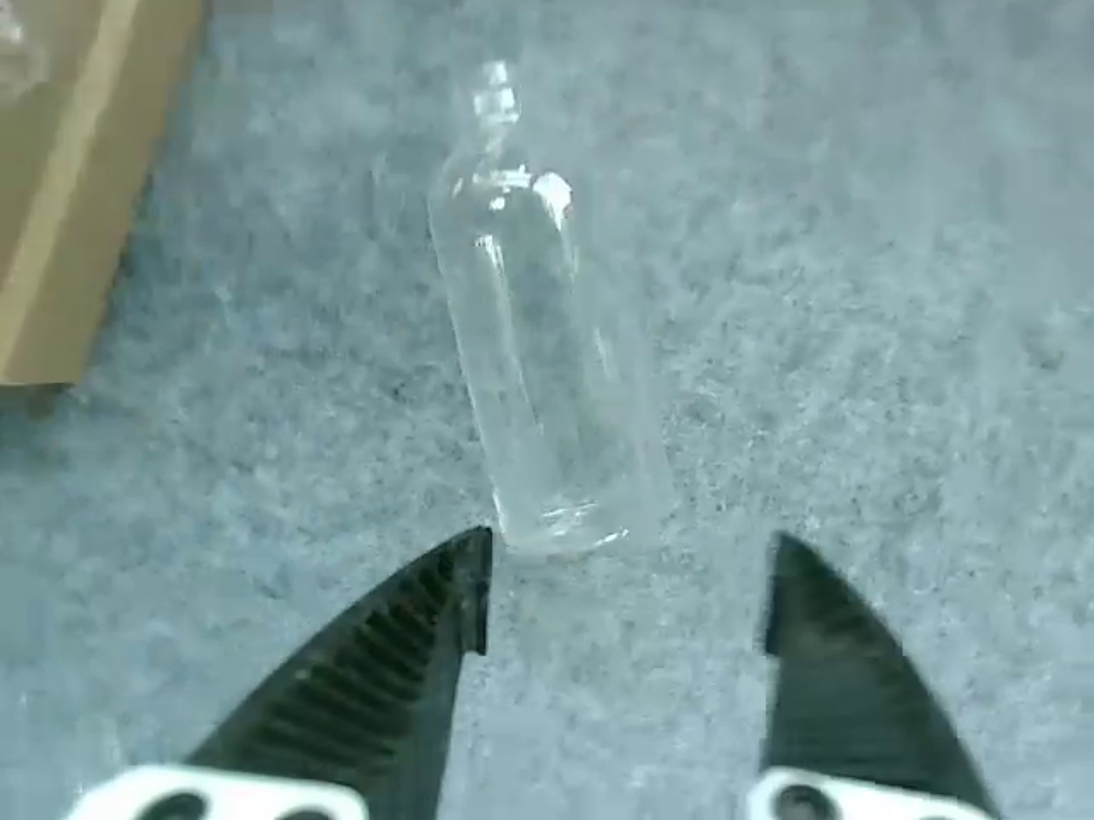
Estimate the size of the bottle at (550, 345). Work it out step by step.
Physical span ≈ 12.9 cm
Edge pixels: (487, 63), (596, 546)
Span in the image = sqrt((596 - 487)^2 + (546 - 63)^2) = 495 px
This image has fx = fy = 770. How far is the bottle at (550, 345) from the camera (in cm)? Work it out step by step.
Depth = focal length * physical span / span in the image = 770 * 12.9 / 495 = 20.1 cm
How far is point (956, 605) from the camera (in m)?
0.232
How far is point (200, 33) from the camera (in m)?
0.183
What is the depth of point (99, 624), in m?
0.183
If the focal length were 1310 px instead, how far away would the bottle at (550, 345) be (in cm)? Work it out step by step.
Depth = focal length * physical span / span in the image = 1310 * 12.9 / 495 = 34.1 cm
